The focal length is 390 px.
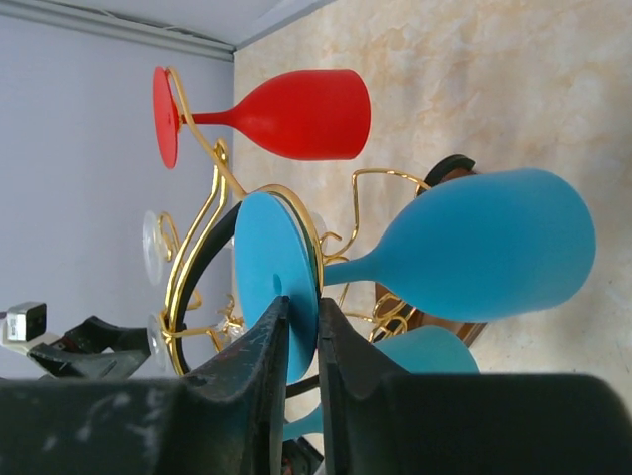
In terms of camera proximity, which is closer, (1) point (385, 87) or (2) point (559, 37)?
(2) point (559, 37)

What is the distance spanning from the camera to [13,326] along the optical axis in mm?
454

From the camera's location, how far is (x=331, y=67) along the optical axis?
0.567m

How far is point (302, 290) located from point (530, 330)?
0.310 metres

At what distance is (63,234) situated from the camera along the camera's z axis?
74.8 cm

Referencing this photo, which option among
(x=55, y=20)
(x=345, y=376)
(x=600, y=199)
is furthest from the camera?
(x=55, y=20)

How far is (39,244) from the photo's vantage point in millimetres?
727

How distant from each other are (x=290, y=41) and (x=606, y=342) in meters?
0.596

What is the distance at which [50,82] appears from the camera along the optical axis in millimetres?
694

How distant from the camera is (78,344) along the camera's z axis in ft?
1.653

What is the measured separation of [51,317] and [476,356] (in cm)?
77.5

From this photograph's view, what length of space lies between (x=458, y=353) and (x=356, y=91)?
0.233 metres

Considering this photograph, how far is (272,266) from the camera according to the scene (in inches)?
5.94

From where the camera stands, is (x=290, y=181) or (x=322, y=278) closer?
(x=322, y=278)

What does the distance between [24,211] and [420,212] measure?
77.2cm

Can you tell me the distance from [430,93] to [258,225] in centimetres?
34.8

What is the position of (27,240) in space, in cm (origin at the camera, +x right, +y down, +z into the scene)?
(-53.3, 0.5, 71.5)

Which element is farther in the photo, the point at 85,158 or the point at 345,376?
the point at 85,158

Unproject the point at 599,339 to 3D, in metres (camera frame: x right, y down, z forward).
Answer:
(0.229, 0.082, 0.312)

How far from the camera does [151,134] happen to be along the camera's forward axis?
808 millimetres

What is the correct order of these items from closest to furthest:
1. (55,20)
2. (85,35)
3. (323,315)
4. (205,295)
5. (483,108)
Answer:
1. (323,315)
2. (483,108)
3. (55,20)
4. (85,35)
5. (205,295)

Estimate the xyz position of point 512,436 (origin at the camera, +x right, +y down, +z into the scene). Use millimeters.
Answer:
(16, 16, 31)

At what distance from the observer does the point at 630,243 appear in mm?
293
